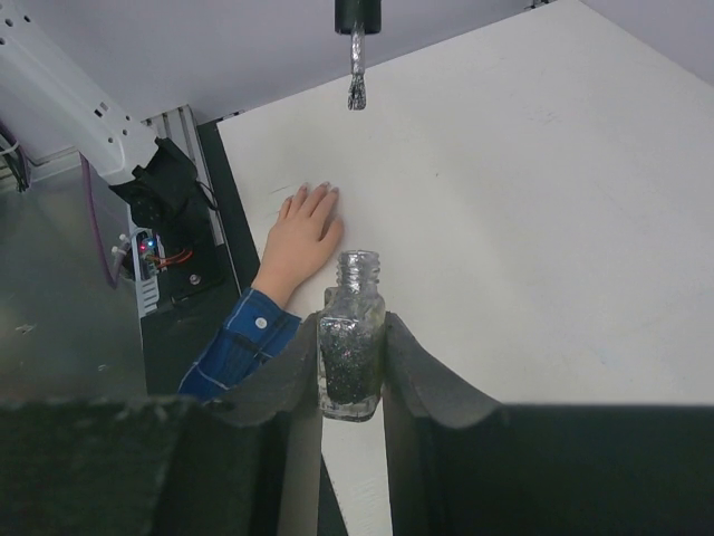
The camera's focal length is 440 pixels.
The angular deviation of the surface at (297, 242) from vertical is 79 deg.
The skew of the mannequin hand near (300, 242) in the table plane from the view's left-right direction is 81 deg.
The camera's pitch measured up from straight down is 34 deg.
